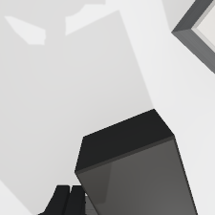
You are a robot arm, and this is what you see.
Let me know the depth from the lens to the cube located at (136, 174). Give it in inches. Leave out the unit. 3.7
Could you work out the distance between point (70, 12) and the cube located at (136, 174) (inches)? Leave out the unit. 3.3
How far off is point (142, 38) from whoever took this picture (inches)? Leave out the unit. 4.9
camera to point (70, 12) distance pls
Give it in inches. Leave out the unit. 4.8
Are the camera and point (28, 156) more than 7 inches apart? no
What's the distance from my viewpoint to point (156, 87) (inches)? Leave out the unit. 5.2
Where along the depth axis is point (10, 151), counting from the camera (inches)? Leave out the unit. 5.5
